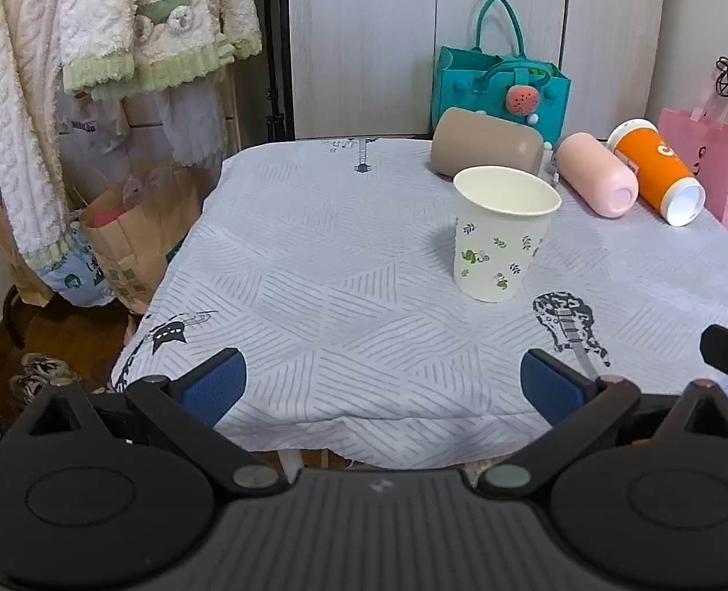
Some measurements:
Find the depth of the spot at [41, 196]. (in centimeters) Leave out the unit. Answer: 64.4
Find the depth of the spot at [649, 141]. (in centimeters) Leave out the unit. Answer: 40.8
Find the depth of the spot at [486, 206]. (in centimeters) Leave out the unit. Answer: 25.0
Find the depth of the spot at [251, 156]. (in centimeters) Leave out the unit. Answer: 48.2
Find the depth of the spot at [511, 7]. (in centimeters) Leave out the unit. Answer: 82.3
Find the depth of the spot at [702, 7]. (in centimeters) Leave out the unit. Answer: 66.0
